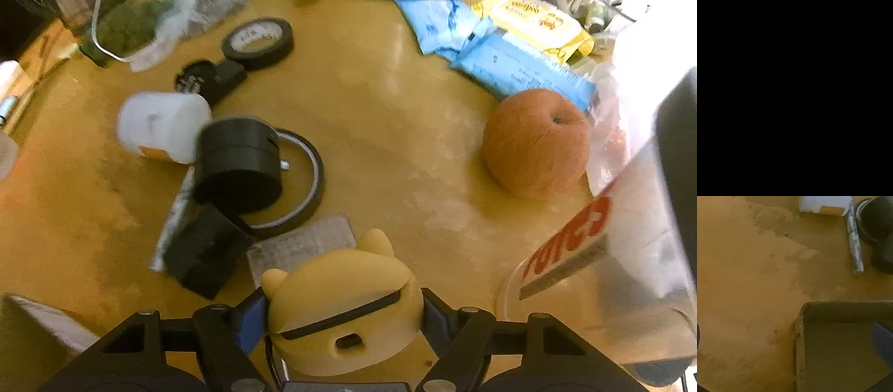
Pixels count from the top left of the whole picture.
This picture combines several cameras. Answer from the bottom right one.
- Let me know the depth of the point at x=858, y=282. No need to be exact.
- Roughly 34 cm from the viewpoint.
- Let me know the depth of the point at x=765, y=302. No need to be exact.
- Roughly 31 cm from the viewpoint.
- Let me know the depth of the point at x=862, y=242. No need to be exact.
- Roughly 36 cm from the viewpoint.
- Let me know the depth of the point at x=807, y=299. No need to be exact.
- Roughly 32 cm from the viewpoint.
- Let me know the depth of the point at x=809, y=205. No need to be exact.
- Roughly 33 cm from the viewpoint.
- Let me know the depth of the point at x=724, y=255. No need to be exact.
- Roughly 32 cm from the viewpoint.
